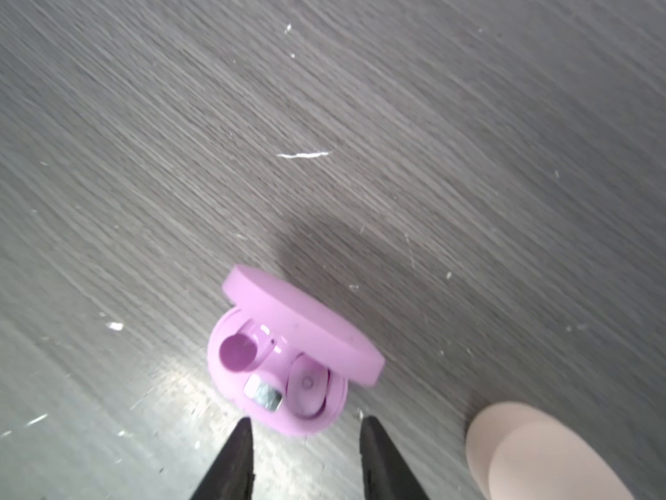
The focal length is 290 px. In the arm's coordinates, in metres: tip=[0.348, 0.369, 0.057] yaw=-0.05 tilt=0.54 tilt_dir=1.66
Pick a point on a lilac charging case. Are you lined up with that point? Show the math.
Lilac charging case: at (262, 364)
Where the gripper would land: (312, 405)
Offset right in the image: about -0.021 m
Offset up in the image: about 0.014 m
Image right, in the arm's axes = (cos(yaw), sin(yaw)) = (cos(-0.05), sin(-0.05)) = (0.999, -0.050)
Image up, in the arm's axes = (-sin(yaw), cos(yaw)) = (0.050, 0.999)
Move = offset right * image right + offset up * image up = -0.021 * (0.999, -0.050) + 0.014 * (0.050, 0.999) = (-0.020, 0.015) m
Goal = tip + move = (0.348, 0.369) + (-0.020, 0.015) = (0.328, 0.384) m
Length of the move = sqrt((-0.020)^2 + 0.015^2) = 0.025 m
Lined up (within 0.02 m)? 0.025 >= 0.02, so no
